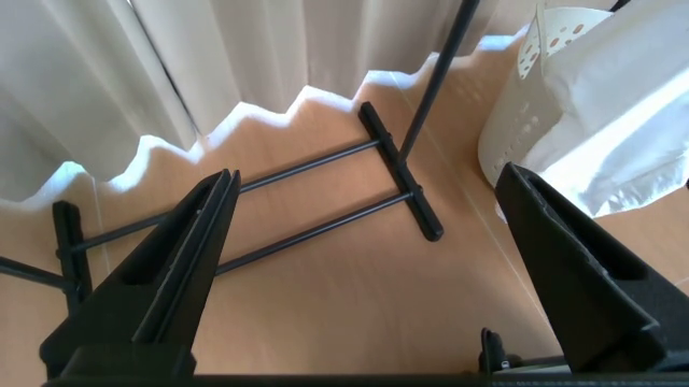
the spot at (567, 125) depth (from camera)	56.8cm
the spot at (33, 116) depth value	60.2cm
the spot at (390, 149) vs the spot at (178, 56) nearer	the spot at (178, 56)
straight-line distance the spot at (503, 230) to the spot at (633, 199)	29.8cm
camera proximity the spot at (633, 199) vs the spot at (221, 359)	the spot at (633, 199)
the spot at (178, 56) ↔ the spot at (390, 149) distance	51.0cm
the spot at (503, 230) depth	84.2cm
